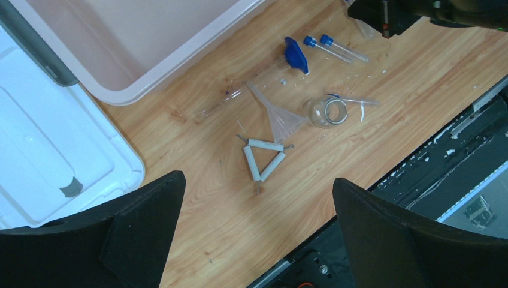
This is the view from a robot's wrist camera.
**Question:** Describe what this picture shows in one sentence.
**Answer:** A wooden table seen from above holds a funnel, a glass jar, blue-capped tubes, a blue-bulbed dropper and three pale cylinders laid out in a triangle, with plastic trays to the left and dark gripper fingers at the bottom.

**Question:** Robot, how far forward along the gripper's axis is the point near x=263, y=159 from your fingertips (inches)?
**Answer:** 6.5 in

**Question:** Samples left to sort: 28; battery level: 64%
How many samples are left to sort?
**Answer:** 28 samples

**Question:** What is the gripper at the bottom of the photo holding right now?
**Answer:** Nothing

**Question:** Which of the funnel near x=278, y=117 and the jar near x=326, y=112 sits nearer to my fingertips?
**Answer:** the jar

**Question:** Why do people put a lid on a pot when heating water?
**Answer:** A lid keeps the heat in, so the water boils sooner.

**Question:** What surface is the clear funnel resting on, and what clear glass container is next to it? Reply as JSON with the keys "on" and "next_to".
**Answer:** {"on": "wooden table", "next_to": "glass jar"}

